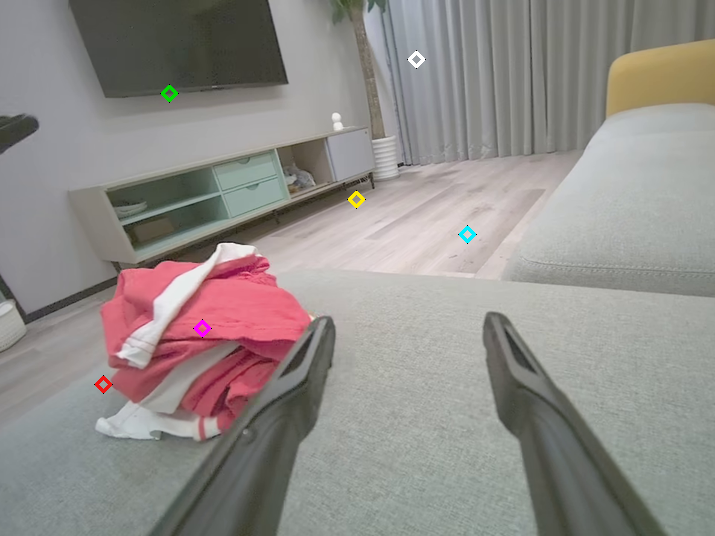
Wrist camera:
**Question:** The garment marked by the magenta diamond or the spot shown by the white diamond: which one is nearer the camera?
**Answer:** Looks like the garment marked by the magenta diamond.

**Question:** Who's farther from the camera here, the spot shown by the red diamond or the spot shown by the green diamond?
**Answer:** The spot shown by the green diamond is further.

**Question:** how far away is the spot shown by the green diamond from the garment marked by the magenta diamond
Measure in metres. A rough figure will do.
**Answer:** 2.3 metres or so.

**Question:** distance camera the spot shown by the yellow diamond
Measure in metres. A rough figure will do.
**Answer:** About 2.9 metres.

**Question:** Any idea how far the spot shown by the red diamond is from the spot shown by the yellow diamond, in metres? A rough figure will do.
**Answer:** Roughly 2.6 metres in a straight line.

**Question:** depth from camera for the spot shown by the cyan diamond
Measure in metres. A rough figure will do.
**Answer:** Roughly 1.7 metres.

